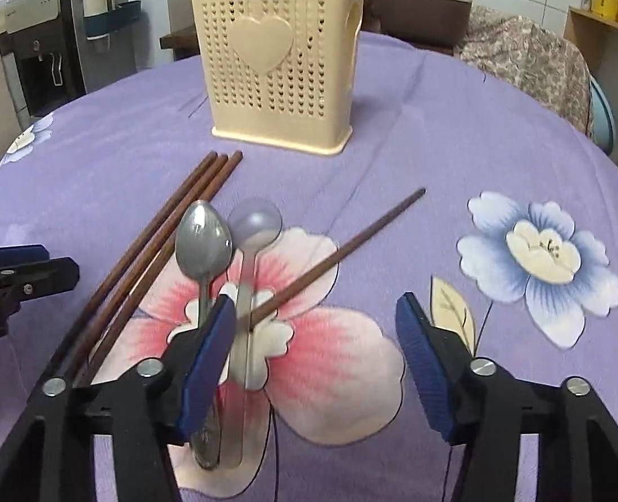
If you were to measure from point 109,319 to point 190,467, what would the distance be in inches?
3.89

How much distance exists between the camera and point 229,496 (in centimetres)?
11.8

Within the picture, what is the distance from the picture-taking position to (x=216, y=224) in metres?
0.206

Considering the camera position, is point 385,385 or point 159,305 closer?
point 385,385

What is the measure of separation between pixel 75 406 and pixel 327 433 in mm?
109

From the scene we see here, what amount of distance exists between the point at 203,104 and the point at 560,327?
1.357 feet

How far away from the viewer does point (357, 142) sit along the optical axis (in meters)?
0.310

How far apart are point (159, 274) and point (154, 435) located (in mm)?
159

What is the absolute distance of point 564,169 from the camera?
0.283m

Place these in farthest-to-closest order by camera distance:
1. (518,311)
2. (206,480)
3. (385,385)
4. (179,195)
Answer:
(179,195)
(518,311)
(385,385)
(206,480)

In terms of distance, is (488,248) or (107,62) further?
(107,62)

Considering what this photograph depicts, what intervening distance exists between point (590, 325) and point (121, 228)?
0.331 m

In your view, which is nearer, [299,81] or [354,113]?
[299,81]

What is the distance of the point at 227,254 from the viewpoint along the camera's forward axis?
204mm

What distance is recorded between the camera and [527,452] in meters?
0.121

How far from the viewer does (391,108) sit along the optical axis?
1.190 ft

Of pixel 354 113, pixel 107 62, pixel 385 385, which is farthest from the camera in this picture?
pixel 107 62

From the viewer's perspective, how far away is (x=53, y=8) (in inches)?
20.87

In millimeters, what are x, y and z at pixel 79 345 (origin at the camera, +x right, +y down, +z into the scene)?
(-132, 59, 163)

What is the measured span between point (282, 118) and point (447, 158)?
0.508ft

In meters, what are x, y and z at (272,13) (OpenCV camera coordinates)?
(-0.029, -0.176, 0.213)

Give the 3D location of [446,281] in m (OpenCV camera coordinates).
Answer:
(0.083, 0.020, 0.198)

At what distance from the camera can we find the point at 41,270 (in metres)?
0.139
